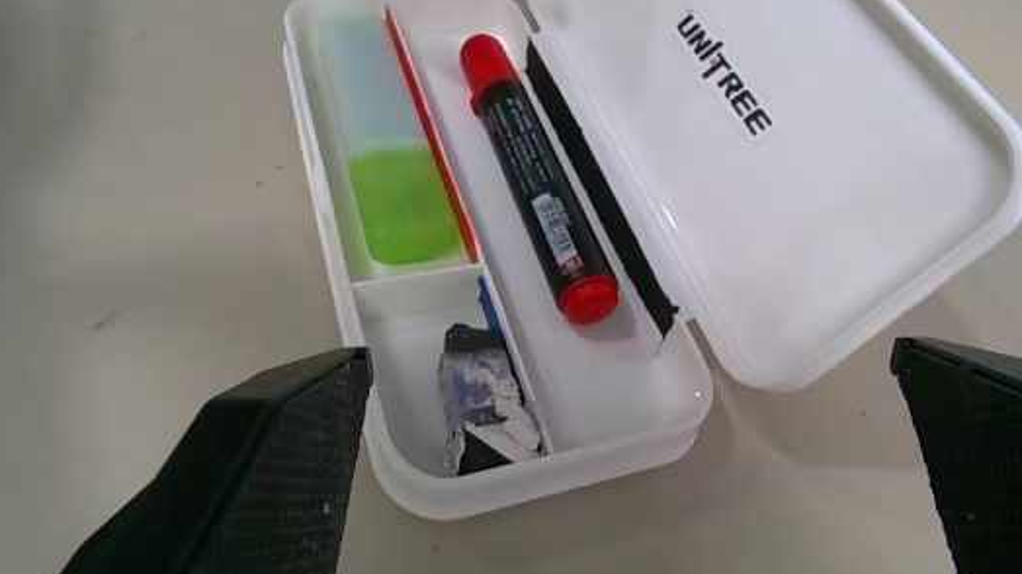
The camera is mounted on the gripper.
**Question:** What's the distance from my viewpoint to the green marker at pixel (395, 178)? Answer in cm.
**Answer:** 22.1

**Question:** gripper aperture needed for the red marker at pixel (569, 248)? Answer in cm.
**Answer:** 1.6

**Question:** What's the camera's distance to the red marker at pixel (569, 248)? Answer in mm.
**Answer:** 211

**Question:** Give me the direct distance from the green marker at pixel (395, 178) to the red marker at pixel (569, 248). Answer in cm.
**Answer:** 5.5

